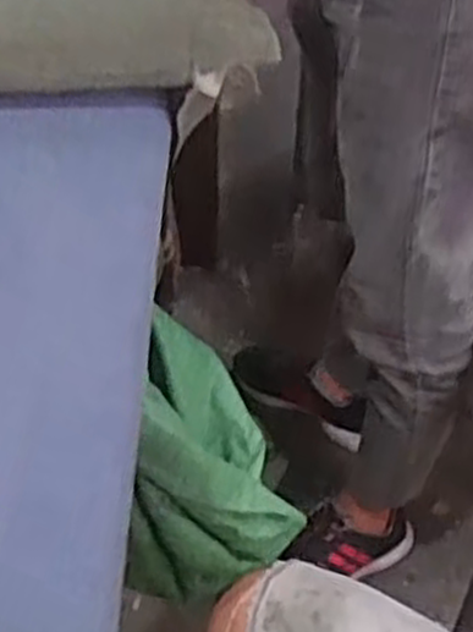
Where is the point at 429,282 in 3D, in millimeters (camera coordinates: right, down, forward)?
(183, -29, 946)

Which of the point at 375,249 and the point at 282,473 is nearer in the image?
the point at 375,249

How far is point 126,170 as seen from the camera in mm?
714

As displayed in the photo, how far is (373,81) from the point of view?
828 mm

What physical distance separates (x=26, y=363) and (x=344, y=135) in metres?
0.41

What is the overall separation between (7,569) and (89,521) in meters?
0.05

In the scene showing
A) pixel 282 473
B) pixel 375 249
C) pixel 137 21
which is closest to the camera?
pixel 137 21

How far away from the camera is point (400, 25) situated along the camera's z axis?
30.76 inches

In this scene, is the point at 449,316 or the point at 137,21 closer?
the point at 137,21

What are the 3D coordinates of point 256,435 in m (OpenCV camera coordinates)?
(0.018, 0.113, 0.909)

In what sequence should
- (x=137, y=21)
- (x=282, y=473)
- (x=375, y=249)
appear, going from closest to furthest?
1. (x=137, y=21)
2. (x=375, y=249)
3. (x=282, y=473)

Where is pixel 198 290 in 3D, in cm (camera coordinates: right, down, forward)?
(-6.3, -3.9, 163.2)

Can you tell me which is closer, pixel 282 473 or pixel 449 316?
pixel 449 316

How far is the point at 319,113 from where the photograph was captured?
3.483ft

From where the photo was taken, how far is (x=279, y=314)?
1700mm

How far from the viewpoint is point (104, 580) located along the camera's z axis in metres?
0.47

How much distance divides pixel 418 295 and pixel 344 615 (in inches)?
19.44

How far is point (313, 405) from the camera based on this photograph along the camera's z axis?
1.48 m

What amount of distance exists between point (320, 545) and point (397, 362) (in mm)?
327

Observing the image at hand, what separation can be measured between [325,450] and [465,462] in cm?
20.3

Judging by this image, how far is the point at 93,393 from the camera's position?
1.830 feet

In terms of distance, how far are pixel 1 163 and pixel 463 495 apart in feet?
2.94

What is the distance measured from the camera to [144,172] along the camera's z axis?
0.71 m
